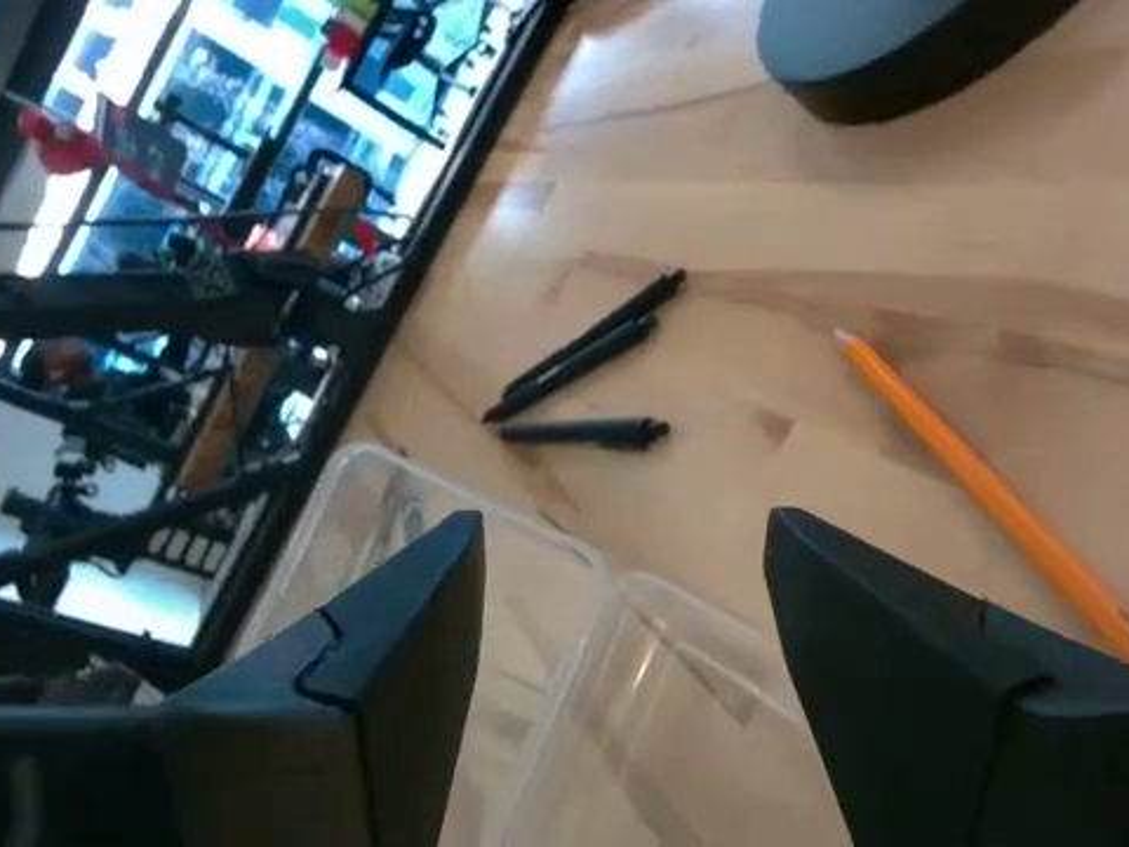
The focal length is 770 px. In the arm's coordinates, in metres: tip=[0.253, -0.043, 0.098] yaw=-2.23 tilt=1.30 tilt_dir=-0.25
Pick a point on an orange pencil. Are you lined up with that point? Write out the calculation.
Orange pencil: pixel (1083, 589)
Where the gripper would land if lowered straight down: (1060, 720)
Error right in the image ~ 0.016 m
Error up in the image ~ 0.023 m
Image right, in the arm's axes = (cos(yaw), sin(yaw)) = (cos(-2.23), sin(-2.23)) = (-0.612, -0.790)
Image up, in the arm's axes = (-sin(yaw), cos(yaw)) = (0.790, -0.612)
Move = error right * image right + error up * image up = 0.016 * (-0.612, -0.790) + 0.023 * (0.790, -0.612) = (0.008, -0.027) m
Goal = tip + move = (0.253, -0.043) + (0.008, -0.027) = (0.261, -0.070) m
Length of the move = sqrt(0.008**2 + (-0.027)**2) = 0.028 m
Lined up (within 0.02 m)? 0.028 >= 0.02, so no
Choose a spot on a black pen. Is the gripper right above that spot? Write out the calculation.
Black pen: pixel (633, 330)
Where the gripper would land if lowered straight down: (1060, 720)
Error right in the image ~ -0.105 m
Error up in the image ~ 0.206 m
Image right, in the arm's axes = (cos(yaw), sin(yaw)) = (cos(-2.23), sin(-2.23)) = (-0.612, -0.790)
Image up, in the arm's axes = (-sin(yaw), cos(yaw)) = (0.790, -0.612)
Move = error right * image right + error up * image up = -0.105 * (-0.612, -0.790) + 0.206 * (0.790, -0.612) = (0.227, -0.043) m
Goal = tip + move = (0.253, -0.043) + (0.227, -0.043) = (0.480, -0.086) m
Length of the move = sqrt(0.227**2 + (-0.043)**2) = 0.231 m
Lined up (within 0.02 m)? 0.231 >= 0.02, so no
